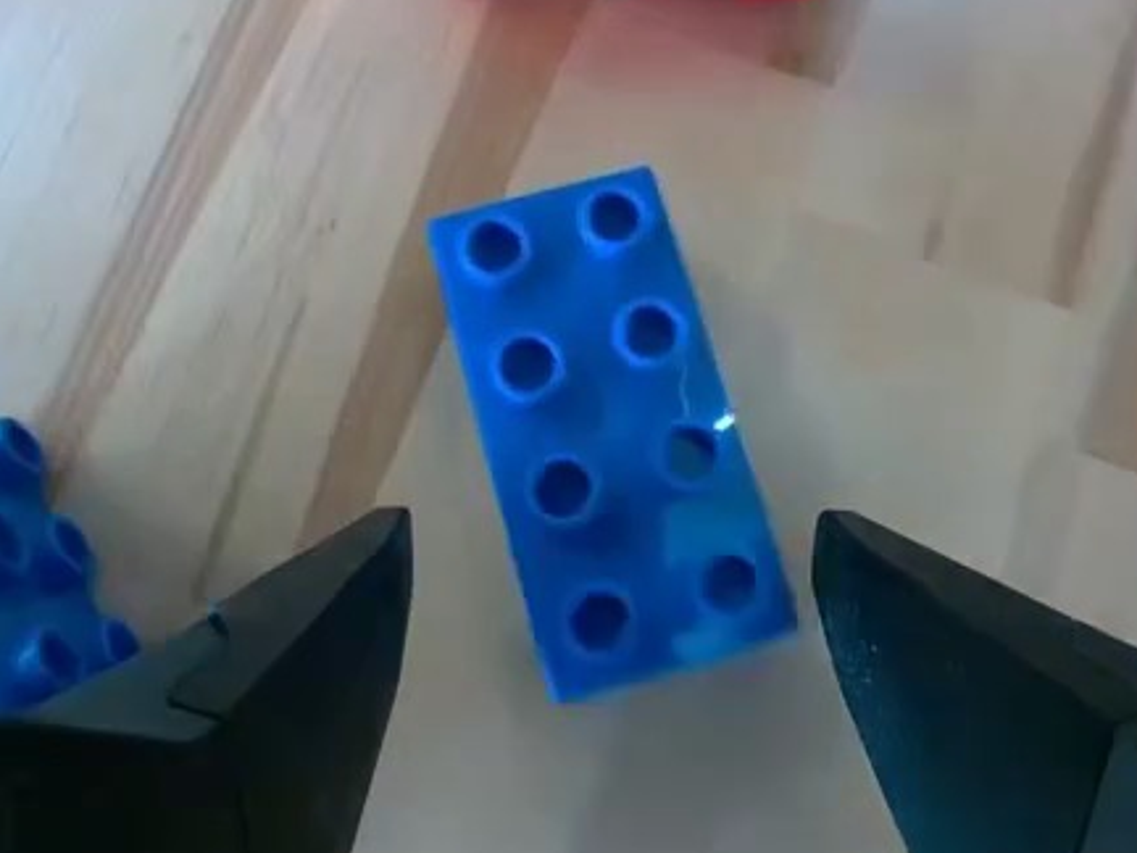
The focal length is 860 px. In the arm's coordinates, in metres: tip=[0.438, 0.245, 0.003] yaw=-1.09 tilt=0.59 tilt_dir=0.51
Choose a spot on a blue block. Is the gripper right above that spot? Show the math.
Blue block: at (609, 430)
Spot straight below the gripper: (629, 553)
Offset right in the image ≈ -0.002 m
Offset up in the image ≈ 0.015 m
Image right, in the arm's axes = (cos(yaw), sin(yaw)) = (cos(-1.09), sin(-1.09)) = (0.462, -0.887)
Image up, in the arm's axes = (-sin(yaw), cos(yaw)) = (0.887, 0.462)
Move = offset right × image right + offset up × image up = -0.002 × (0.462, -0.887) + 0.015 × (0.887, 0.462) = (0.012, 0.009) m
New position = tip + move = (0.438, 0.245) + (0.012, 0.009) = (0.450, 0.254) m
Distance to move = √(0.012² + 0.009²) = 0.015 m
Lined up (within 0.02 m)? 0.015 < 0.02, so yes
